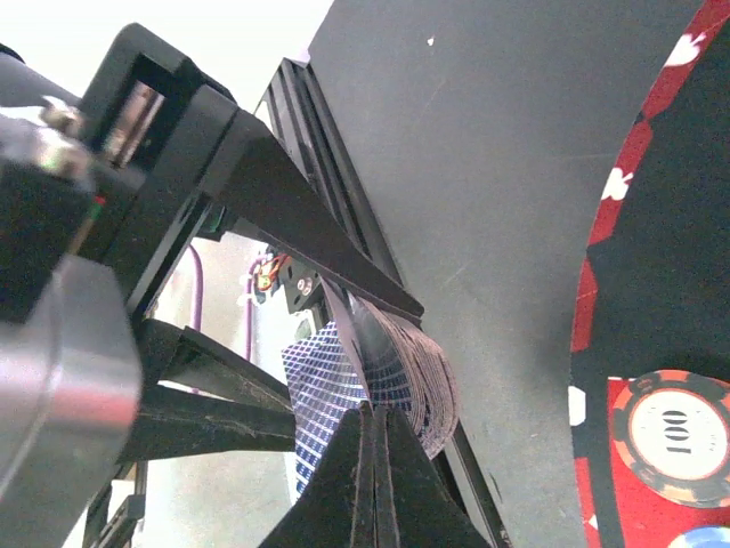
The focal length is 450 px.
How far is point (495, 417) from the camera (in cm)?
21.5
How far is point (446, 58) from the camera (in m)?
0.32
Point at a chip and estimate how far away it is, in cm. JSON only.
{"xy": [673, 411], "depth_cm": 14.4}
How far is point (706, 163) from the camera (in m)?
0.17
